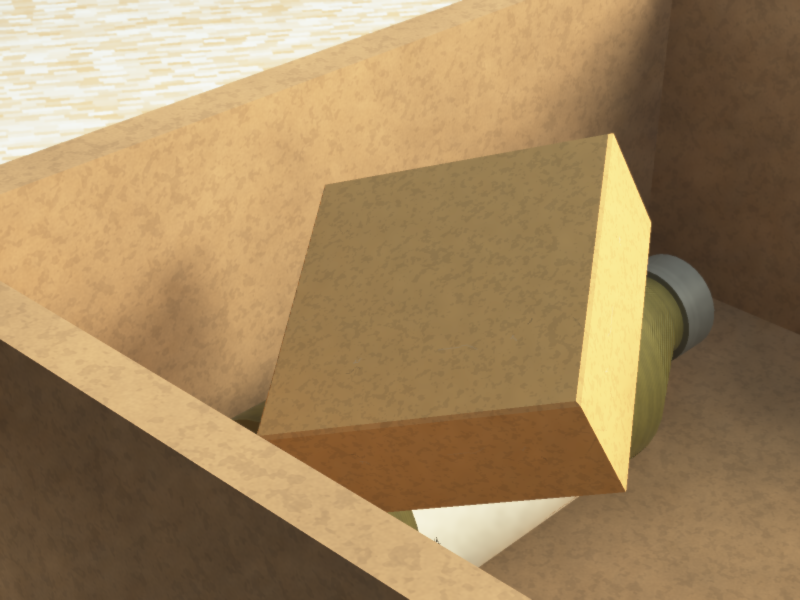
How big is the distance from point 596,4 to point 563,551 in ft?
0.547

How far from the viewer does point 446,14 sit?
1.452 feet

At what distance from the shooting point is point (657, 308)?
44.6 centimetres

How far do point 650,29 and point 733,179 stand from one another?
0.185 feet

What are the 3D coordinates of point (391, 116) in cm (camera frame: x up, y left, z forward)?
(4.9, 0.2, 42.8)

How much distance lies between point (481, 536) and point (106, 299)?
4.15 inches

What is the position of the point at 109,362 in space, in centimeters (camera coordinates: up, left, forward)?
(-1.1, 5.2, 28.4)

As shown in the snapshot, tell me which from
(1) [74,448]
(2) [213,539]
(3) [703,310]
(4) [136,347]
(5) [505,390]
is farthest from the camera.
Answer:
(3) [703,310]

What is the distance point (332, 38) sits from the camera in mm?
2443

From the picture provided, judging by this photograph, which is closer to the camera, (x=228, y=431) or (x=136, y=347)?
(x=228, y=431)

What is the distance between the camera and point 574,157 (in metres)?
0.344

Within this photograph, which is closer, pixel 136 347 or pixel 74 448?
pixel 74 448

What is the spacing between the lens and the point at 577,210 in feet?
1.091

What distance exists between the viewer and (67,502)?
0.295 metres

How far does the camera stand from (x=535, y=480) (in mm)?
321

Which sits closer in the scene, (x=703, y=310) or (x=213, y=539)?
(x=213, y=539)

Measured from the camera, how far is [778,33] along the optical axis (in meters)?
0.489

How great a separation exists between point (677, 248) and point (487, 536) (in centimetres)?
19.4

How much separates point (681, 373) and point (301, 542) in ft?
0.911

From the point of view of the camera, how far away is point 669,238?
1.798 ft

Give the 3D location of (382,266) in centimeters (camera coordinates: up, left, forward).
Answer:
(0.7, 0.4, 34.5)

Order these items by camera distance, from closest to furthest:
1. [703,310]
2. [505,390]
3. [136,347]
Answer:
[505,390] → [136,347] → [703,310]

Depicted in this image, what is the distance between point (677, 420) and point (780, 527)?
0.055 meters
